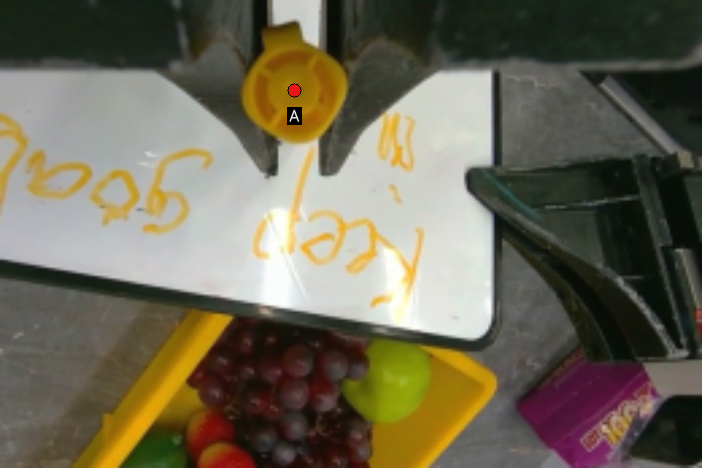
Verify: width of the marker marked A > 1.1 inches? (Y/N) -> N.
